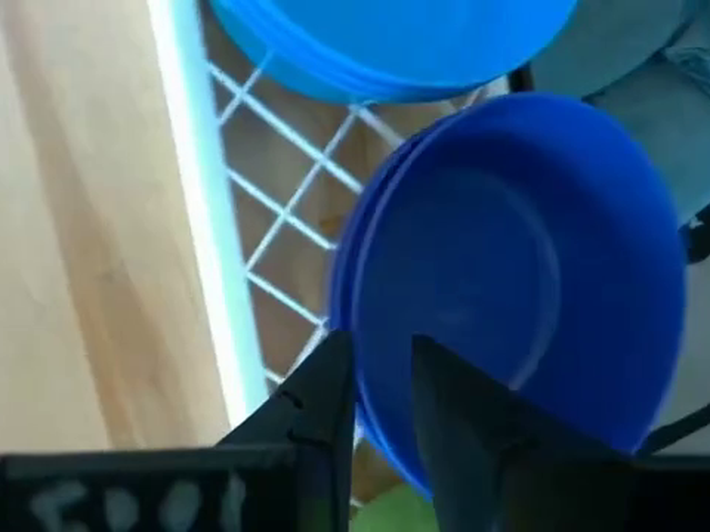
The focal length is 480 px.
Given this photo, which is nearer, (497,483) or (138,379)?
(497,483)

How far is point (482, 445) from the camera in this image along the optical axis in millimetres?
65

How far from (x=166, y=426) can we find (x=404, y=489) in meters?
0.092

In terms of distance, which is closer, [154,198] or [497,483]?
[497,483]

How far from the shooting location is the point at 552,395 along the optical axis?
162 millimetres

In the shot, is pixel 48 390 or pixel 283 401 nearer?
pixel 283 401

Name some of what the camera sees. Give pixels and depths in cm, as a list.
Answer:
- blue bowl [383, 43]: 11.7 cm
- green bowl [376, 509]: 18.0 cm

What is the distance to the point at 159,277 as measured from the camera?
16.6 cm

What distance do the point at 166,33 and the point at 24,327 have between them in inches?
4.22

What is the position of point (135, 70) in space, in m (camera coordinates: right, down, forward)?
(-0.075, -0.067, 0.161)

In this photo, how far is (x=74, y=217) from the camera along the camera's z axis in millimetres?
155

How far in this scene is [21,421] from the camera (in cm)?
15.1

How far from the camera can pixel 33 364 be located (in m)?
0.152

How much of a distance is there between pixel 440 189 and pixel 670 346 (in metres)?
0.085

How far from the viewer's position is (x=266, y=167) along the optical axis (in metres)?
0.171

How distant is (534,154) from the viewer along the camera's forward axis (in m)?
0.147

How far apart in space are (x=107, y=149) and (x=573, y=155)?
149 mm

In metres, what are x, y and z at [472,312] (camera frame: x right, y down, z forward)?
(0.038, 0.015, 0.158)
